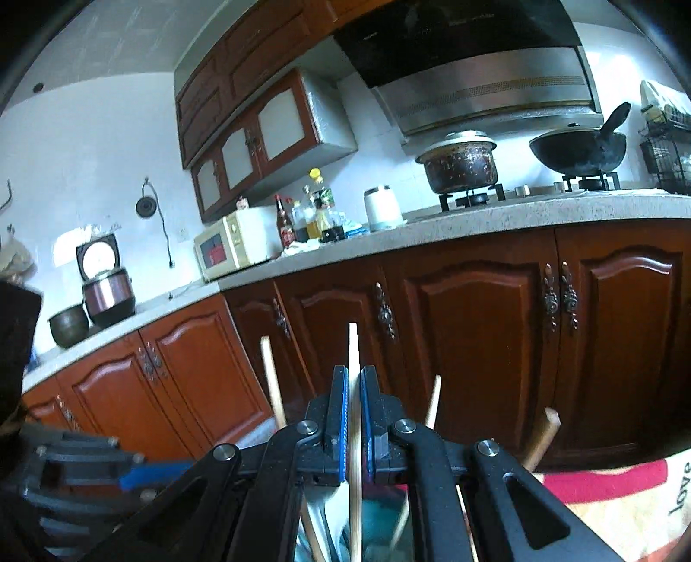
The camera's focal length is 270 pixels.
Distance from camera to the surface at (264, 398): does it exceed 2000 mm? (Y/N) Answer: N
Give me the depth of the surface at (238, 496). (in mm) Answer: 55 mm
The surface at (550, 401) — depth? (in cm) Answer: 48 cm
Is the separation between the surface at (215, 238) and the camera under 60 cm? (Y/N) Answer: N
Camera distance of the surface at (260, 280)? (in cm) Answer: 89 cm
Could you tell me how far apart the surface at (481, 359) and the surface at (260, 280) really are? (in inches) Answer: 29 in
